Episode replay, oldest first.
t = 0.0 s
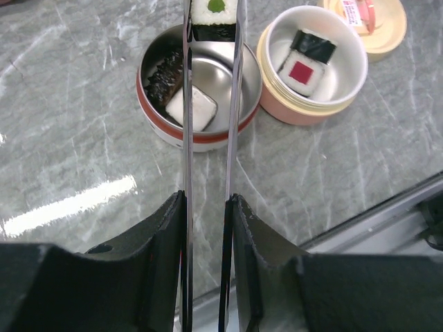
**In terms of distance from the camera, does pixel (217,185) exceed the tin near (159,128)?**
Yes

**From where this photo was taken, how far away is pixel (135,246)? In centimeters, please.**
I'd estimate 7.8 centimeters.

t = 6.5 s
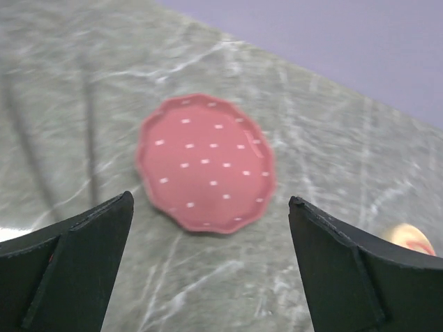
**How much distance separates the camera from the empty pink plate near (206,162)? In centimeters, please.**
Approximately 36.9 centimeters.

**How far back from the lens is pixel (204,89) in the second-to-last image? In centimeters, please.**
It's about 28.7 centimeters away.

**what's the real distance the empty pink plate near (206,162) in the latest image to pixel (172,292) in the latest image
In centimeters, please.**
Just about 16.5 centimeters.

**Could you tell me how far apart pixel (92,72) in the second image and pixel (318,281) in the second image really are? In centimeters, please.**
About 36.9 centimeters apart.

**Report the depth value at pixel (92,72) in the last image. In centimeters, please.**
Roughly 35.8 centimeters.

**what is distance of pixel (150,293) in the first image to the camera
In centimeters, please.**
6.9 centimeters.

